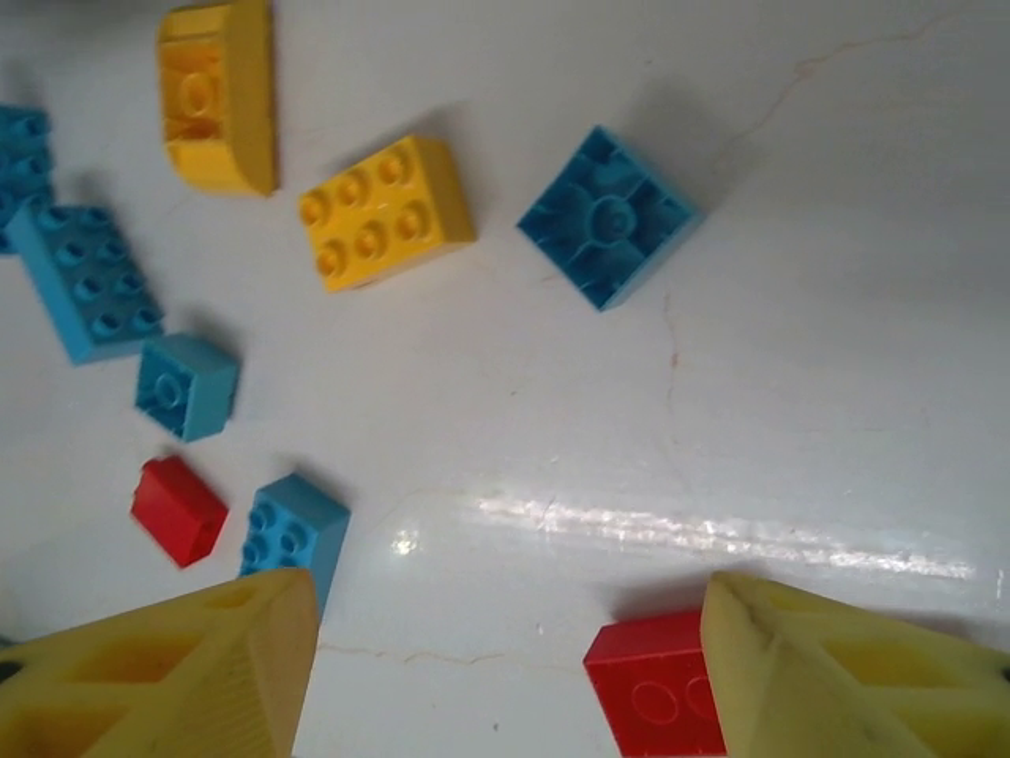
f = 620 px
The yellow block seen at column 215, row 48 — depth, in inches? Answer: 7.7 in
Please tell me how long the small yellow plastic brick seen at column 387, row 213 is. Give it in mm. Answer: 50 mm
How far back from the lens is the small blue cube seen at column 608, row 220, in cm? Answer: 15.8 cm
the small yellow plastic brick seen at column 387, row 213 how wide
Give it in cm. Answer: 3.3 cm
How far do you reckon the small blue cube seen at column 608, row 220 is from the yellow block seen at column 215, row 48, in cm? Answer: 13.9 cm
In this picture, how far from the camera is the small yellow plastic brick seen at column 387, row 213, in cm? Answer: 17.9 cm
